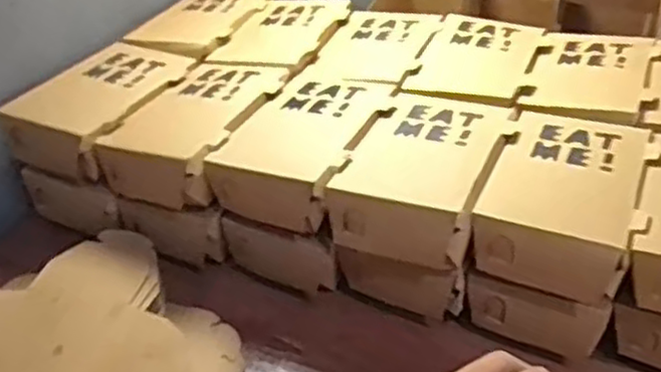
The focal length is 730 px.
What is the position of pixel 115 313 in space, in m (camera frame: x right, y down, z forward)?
(-0.145, 0.085, 0.492)

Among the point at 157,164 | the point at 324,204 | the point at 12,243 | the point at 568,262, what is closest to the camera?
the point at 568,262

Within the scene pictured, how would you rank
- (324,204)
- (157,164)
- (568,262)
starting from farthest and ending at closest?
1. (157,164)
2. (324,204)
3. (568,262)

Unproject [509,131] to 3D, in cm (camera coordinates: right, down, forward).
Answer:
(12.8, -3.9, 51.7)

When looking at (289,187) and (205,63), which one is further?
(205,63)

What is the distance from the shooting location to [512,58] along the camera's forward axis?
607 millimetres

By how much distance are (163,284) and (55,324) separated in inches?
3.06

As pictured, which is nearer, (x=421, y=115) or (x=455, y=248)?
(x=455, y=248)

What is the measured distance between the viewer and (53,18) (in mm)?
648

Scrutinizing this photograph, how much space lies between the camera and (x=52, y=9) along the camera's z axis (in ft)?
2.09

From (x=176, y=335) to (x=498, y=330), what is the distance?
21.0cm

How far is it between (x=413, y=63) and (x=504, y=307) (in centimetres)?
23.1

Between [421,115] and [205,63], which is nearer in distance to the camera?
[421,115]

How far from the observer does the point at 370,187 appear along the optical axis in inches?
18.43

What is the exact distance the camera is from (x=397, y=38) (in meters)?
0.66

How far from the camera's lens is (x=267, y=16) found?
0.70m

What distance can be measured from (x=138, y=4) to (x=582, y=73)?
0.46m

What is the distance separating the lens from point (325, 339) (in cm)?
54.4

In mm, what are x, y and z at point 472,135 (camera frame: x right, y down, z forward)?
(100, -36, 510)

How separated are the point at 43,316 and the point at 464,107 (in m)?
0.33

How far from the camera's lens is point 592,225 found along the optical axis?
1.409ft

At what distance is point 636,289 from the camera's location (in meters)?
0.43

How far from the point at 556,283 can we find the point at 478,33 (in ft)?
0.94
